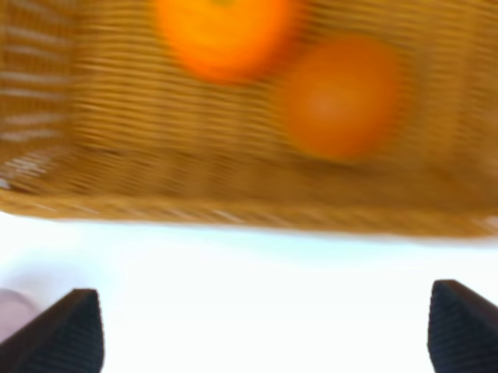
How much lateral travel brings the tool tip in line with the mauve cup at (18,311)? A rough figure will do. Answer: left by 15 cm
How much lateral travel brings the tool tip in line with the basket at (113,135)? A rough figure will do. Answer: left by 9 cm
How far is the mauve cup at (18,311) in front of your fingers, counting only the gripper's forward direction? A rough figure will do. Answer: 15 cm
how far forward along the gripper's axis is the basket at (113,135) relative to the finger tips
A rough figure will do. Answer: 19 cm
